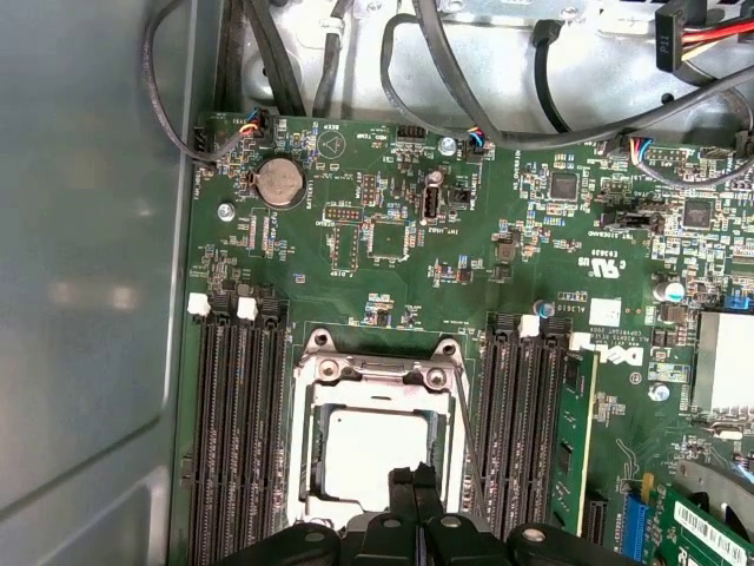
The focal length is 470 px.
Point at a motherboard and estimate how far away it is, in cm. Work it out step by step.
Pixel: (524, 323)
Edge pixels: (183, 339), (745, 340)
Span in the image = √((745 - 183)² + (340 - 339)²) = 562 px
Physical span ≈ 23.8 cm
Depth = focal length × physical span / span in the image = 470 × 23.8 / 562 = 19.9 cm
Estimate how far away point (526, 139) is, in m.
0.191
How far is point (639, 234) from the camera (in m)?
0.200
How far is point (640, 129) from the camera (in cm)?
18.9
